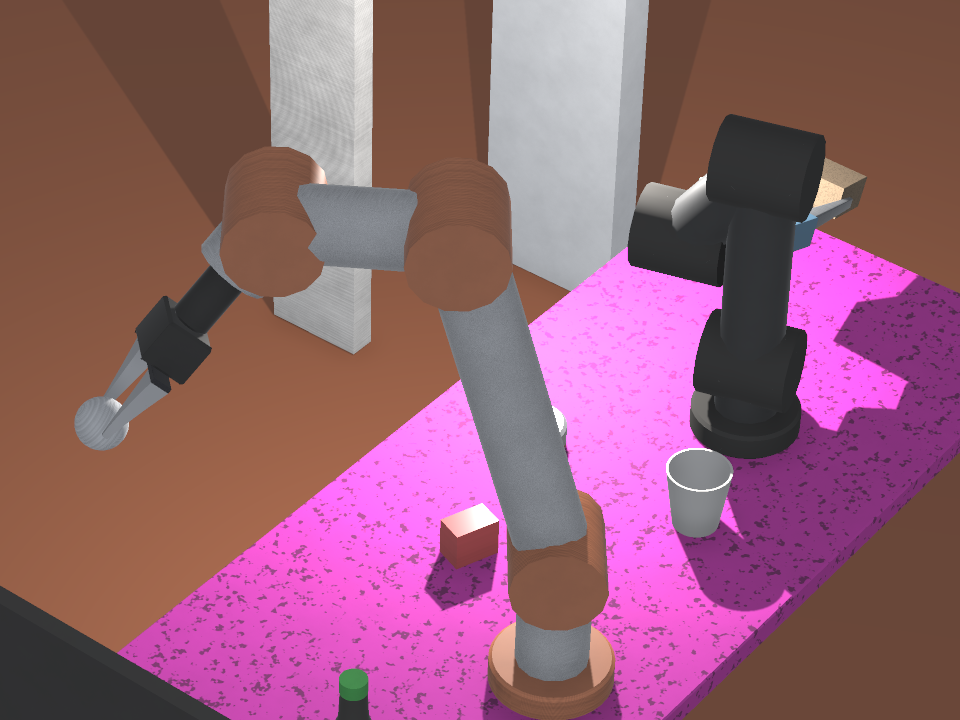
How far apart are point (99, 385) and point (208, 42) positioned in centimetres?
96.1

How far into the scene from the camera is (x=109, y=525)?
4971 millimetres

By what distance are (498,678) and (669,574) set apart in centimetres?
29.3

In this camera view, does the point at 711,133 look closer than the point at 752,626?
No

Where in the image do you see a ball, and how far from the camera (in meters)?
[97, 422], 3.561 meters

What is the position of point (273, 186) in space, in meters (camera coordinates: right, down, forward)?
(-0.209, -0.176, 3.476)

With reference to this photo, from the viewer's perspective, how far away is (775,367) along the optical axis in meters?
4.059

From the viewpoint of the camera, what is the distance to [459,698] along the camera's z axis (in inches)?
149.46

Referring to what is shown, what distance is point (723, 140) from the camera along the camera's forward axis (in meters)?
3.895

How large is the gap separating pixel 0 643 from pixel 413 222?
0.619 m

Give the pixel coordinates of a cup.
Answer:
(697, 490)

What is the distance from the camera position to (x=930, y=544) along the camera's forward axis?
498.3 cm

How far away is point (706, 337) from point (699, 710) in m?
0.800

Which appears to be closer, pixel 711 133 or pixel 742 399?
pixel 742 399

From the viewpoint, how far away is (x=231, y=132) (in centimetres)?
575.9

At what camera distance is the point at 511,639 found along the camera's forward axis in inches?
150.47

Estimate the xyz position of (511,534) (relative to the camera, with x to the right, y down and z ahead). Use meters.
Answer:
(0.034, 0.187, 3.669)

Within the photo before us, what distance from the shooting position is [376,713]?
3.775m

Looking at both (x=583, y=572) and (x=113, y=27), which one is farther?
(x=113, y=27)
